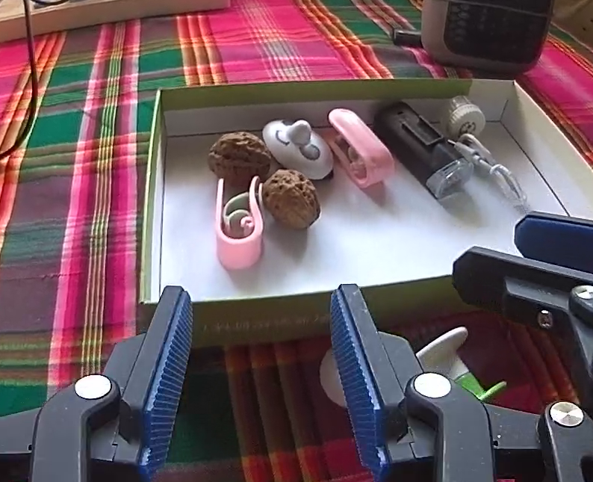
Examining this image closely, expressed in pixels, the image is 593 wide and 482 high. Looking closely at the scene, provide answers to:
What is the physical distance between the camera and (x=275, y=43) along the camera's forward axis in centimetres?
36.3

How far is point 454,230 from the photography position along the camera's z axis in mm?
237

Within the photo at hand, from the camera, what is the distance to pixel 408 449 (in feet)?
0.241

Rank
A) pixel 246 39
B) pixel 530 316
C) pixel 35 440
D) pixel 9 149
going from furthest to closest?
pixel 246 39 → pixel 9 149 → pixel 530 316 → pixel 35 440

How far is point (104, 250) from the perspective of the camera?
0.212 metres

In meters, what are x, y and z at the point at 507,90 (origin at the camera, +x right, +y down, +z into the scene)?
(0.150, -0.100, 0.286)

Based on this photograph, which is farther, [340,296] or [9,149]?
[9,149]

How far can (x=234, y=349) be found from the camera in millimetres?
187

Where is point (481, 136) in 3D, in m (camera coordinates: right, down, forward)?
(0.128, -0.068, 0.294)

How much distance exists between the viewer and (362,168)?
0.813ft

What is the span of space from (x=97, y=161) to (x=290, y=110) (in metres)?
0.121

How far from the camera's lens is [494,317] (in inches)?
8.02

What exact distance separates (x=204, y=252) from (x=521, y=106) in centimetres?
22.9

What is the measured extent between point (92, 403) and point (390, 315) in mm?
135

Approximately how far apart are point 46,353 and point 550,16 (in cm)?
42.6

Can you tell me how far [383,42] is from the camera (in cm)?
38.4

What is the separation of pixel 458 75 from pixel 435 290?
247 mm

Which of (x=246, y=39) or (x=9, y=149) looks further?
(x=246, y=39)

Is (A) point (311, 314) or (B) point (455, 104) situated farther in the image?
(B) point (455, 104)

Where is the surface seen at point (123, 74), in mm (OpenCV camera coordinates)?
(-133, -127, 321)

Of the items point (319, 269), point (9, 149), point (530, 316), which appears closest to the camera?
point (530, 316)

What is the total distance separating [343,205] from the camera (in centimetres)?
24.2

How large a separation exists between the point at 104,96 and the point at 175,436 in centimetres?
24.4
